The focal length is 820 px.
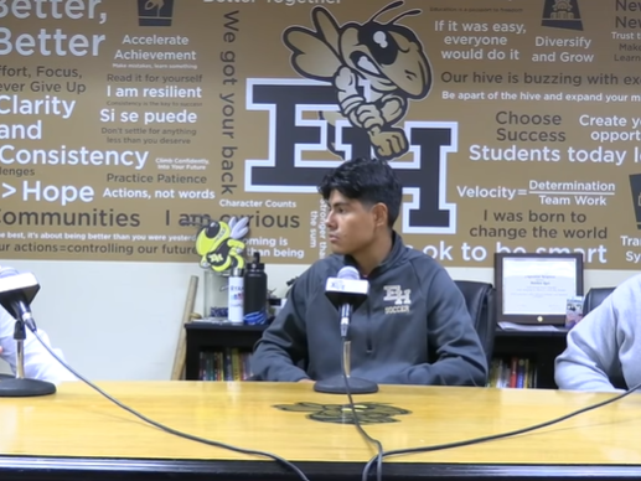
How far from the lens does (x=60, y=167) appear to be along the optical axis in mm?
3903

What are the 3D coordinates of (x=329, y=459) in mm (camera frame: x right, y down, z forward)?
(13, 331, 1243)

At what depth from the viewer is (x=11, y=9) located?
390cm

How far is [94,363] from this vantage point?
3943 mm

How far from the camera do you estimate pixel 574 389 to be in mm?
2221

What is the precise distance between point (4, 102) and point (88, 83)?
1.35 ft

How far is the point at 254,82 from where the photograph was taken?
3883mm

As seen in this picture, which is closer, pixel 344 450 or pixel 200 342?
pixel 344 450

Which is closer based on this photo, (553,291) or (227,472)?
(227,472)

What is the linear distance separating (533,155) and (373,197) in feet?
5.32

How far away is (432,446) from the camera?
1.34 m

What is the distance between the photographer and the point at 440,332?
2.37 metres

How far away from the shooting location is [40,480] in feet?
3.93

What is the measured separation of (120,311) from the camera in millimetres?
3935

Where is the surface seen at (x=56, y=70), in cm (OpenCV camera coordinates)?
(-125, -81, 389)

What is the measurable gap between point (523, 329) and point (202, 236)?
1.51 m

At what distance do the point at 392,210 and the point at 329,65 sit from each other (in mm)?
1507

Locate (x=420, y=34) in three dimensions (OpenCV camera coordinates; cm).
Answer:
(47, -98, 388)

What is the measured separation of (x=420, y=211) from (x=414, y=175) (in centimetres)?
17

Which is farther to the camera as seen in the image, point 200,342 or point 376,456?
point 200,342

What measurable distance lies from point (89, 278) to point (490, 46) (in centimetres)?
220
